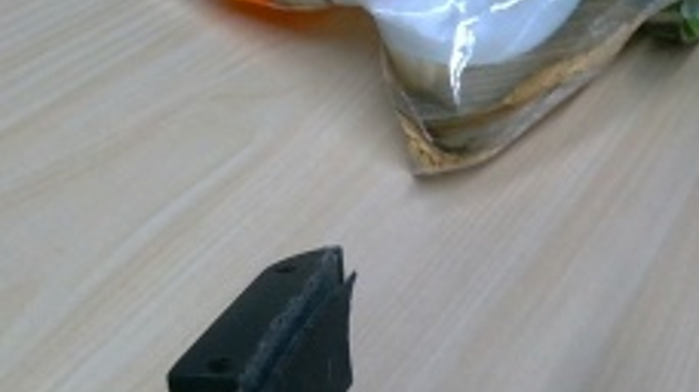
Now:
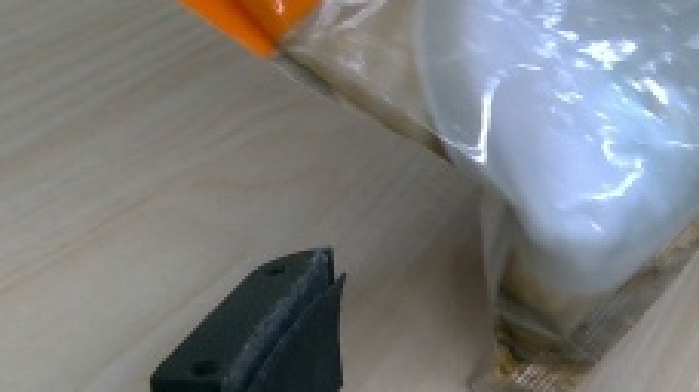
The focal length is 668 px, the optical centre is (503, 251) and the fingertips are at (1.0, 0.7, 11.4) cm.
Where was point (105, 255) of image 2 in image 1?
[150, 147]
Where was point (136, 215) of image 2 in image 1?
[171, 120]
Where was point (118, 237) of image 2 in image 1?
[158, 135]
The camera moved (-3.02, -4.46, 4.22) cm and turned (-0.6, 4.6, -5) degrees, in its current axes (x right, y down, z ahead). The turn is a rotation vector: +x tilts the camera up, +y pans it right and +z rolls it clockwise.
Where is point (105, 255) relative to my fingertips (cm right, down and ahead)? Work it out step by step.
Match in image 1: (150, 147)
Lens distortion: small
With the camera's turn undone = (150, 147) rotated by (0.6, -4.6, 5) degrees = (89, 100)
Shift in y = 100 − 255 = -155 px
Pixels from centre = 100 − 251 = -151 px
Depth = (focal length × move down − pixels from centre × move ahead) ÷ shift = (668 × (-4.46) − (-151) × 4.22) ÷ (-155) = (-2979.28 − (-637.22)) ÷ (-155) = -2342.06 ÷ (-155) = 15.1 cm
Right of the camera = (x − centre x) × depth ÷ focal length = (105 − 503) × 15.1 ÷ 668 = -9.0 cm
Down from the camera = (y − centre y) × depth ÷ focal length = (255 − 251) × 15.1 ÷ 668 = 0.1 cm
Offset = (right, down, depth) − fingertips = (-9.0, 0.1, 15.1) − (1.0, 0.7, 11.4) = (-10.0, -0.6, 3.7) cm
Would the fingertips close on that exact spot? no
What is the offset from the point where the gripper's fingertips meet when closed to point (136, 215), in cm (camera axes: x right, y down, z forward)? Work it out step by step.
Match in image 1: (171, 120)
Lens distortion: small
With the camera's turn undone = (171, 120) rotated by (0.6, -4.6, 5) degrees = (114, 75)
Shift in y = 75 − 215 = -140 px
Pixels from centre = 75 − 251 = -176 px
Depth = (focal length × move down − pixels from centre × move ahead) ÷ shift = (668 × (-4.46) − (-176) × 4.22) ÷ (-140) = (-2979.28 − (-742.72)) ÷ (-140) = -2236.56 ÷ (-140) = 16.0 cm
Right of the camera = (x − centre x) × depth ÷ focal length = (136 − 503) × 16.0 ÷ 668 = -8.8 cm
Down from the camera = (y − centre y) × depth ÷ focal length = (215 − 251) × 16.0 ÷ 668 = -0.9 cm
Offset = (right, down, depth) − fingertips = (-8.8, -0.9, 16.0) − (1.0, 0.7, 11.4) = (-9.8, -1.6, 4.6) cm
Would the fingertips close on that exact spot? no
